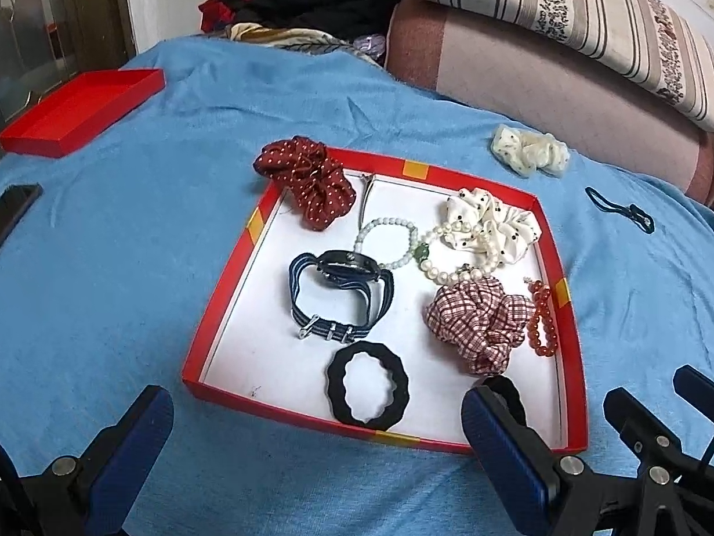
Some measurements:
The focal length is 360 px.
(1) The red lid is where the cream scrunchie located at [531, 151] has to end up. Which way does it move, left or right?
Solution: left
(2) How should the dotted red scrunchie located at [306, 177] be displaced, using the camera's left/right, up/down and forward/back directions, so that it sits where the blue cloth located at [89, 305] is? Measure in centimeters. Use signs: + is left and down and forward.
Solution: (+17.5, +10.7, -4.8)
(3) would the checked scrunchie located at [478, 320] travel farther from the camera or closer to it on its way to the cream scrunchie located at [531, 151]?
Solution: farther
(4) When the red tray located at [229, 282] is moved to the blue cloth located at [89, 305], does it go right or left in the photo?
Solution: left
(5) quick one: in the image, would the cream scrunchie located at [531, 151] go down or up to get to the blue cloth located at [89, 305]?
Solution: down
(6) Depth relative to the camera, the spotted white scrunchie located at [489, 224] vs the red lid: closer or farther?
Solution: closer
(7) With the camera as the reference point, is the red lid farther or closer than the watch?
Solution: farther
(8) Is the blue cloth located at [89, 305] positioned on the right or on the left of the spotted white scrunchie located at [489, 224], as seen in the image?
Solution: left
